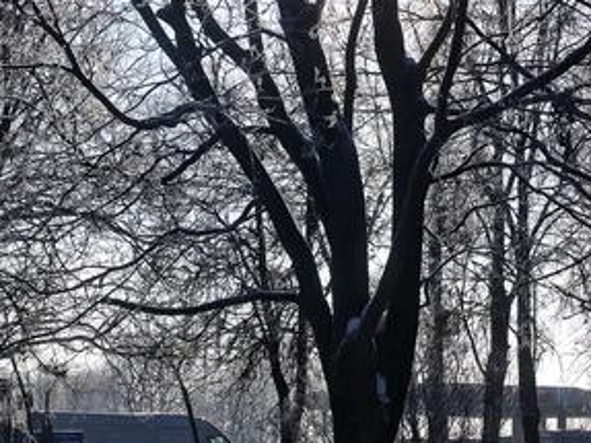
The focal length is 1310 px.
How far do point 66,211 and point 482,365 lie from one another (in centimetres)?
1225

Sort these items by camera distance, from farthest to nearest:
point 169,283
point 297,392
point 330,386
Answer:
1. point 297,392
2. point 169,283
3. point 330,386

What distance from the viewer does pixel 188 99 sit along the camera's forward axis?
896 centimetres

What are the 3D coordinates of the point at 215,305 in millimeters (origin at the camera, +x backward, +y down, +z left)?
(-9739, 623, 590)

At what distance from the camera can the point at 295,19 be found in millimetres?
8967

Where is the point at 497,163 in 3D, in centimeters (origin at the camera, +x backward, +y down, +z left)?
(-929, -41, -144)

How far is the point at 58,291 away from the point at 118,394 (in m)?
14.0

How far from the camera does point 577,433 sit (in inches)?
2066

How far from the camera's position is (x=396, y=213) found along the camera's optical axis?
897 cm

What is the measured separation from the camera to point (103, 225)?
9.77 meters

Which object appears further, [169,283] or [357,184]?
[169,283]

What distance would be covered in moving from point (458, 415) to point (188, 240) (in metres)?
9.28

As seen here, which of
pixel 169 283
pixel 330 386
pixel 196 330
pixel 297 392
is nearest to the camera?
pixel 330 386

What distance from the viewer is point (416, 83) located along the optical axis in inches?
369

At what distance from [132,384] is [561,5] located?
775 centimetres

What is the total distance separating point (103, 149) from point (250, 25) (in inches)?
64.9

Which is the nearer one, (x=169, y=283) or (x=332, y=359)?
(x=332, y=359)

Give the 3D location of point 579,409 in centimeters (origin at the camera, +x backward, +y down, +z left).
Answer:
(-3996, 577, -874)

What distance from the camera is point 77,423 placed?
4130 centimetres

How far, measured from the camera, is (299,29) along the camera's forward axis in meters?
9.32

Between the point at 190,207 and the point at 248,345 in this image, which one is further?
the point at 248,345

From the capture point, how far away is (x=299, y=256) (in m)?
9.59

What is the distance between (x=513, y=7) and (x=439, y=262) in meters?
2.54
